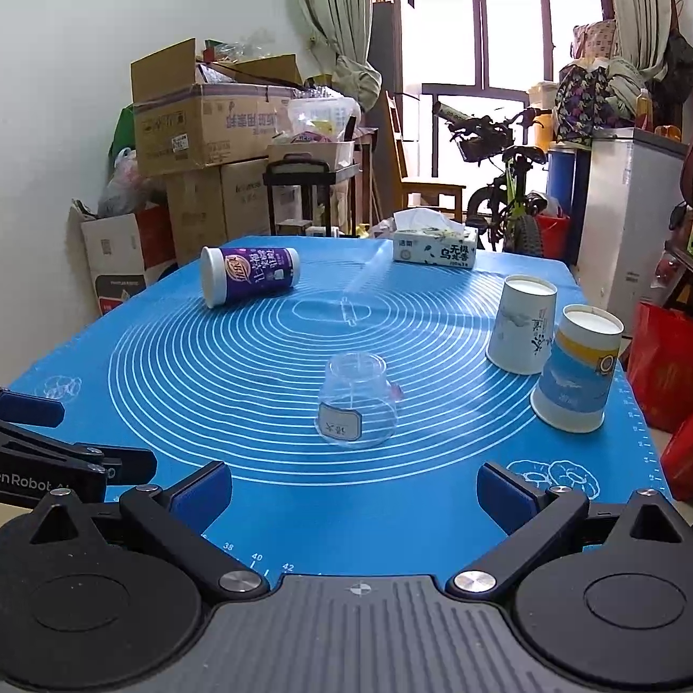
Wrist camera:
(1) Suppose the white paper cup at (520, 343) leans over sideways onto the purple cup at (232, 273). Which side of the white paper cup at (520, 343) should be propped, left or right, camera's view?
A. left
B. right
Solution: A.
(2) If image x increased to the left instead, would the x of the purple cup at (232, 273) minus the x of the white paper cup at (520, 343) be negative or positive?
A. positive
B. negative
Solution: A.
